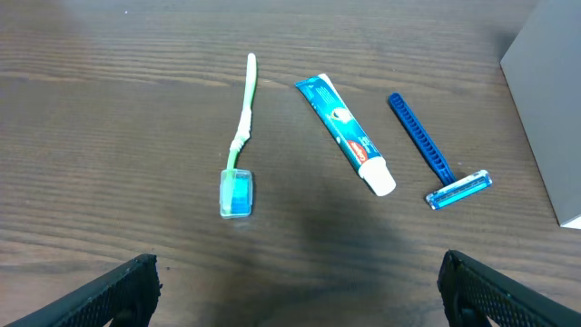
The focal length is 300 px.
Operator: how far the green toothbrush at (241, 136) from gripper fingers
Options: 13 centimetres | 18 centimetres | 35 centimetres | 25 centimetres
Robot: 18 centimetres
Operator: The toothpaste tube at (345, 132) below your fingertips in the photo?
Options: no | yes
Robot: no
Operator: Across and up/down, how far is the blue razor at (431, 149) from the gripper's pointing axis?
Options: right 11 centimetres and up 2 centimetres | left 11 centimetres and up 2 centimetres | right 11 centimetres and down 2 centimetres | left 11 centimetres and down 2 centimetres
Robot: right 11 centimetres and down 2 centimetres
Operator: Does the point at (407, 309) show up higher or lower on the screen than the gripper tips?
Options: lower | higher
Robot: lower
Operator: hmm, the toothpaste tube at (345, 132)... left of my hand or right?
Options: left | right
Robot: right
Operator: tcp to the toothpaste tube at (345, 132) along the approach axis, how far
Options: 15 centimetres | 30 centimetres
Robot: 15 centimetres
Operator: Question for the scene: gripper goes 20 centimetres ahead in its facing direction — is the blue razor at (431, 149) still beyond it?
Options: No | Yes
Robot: No
